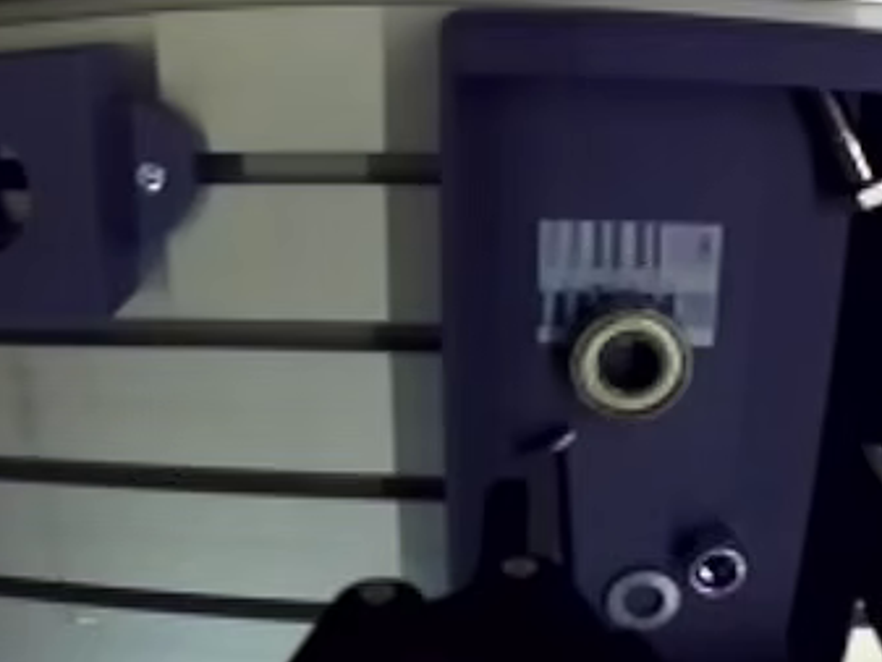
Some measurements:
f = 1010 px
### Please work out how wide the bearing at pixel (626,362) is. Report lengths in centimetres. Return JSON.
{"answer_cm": 3.4}

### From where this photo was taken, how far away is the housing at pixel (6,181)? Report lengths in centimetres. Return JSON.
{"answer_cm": 26.7}

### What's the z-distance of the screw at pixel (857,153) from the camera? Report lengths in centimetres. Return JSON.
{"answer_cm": 25.1}

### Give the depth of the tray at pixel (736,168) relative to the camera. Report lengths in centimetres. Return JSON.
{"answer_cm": 26.5}

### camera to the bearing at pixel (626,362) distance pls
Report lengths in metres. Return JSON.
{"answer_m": 0.283}

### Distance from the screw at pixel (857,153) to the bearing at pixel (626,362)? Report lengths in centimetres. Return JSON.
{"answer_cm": 8.7}

